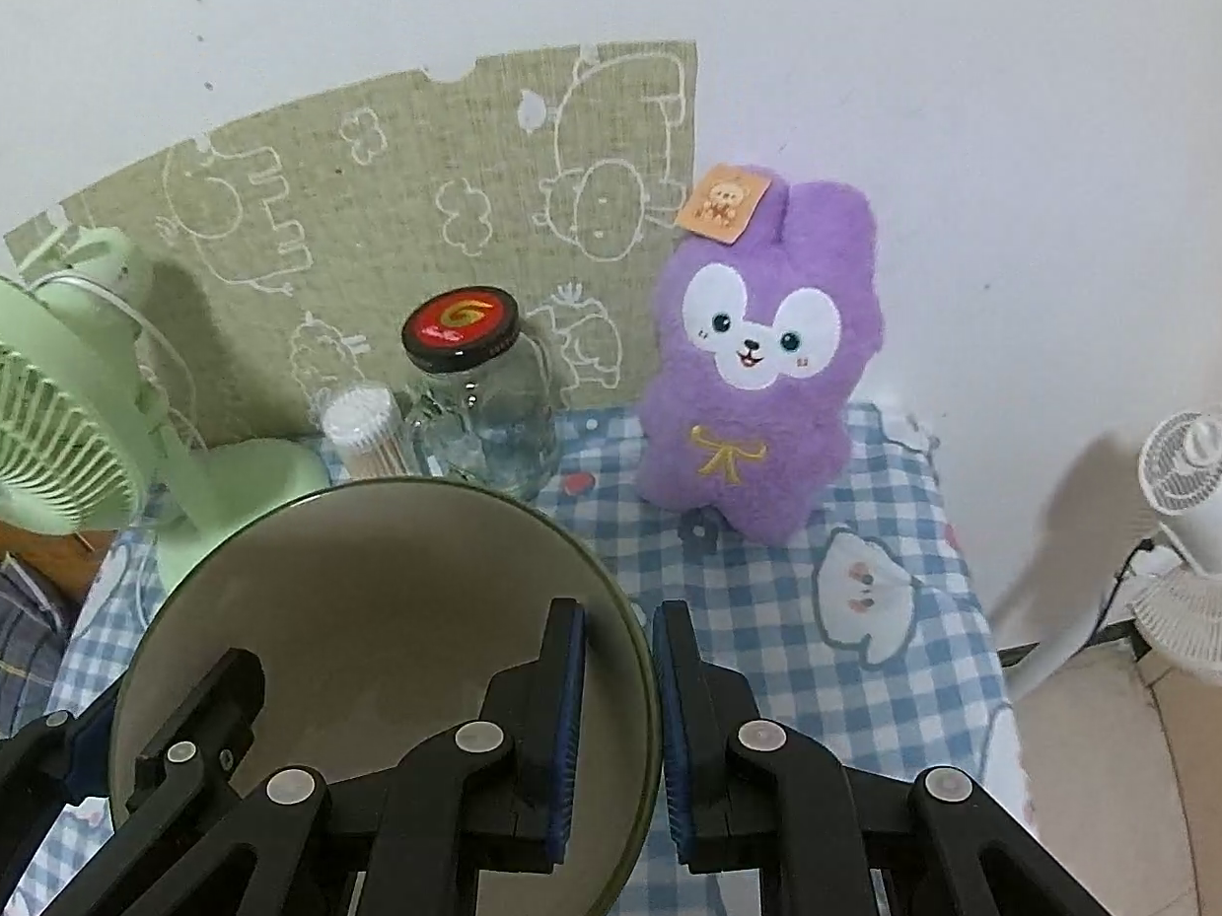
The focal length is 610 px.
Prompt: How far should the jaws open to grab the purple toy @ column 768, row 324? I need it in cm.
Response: about 11.9 cm

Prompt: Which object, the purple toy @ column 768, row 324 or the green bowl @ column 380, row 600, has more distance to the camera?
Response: the purple toy

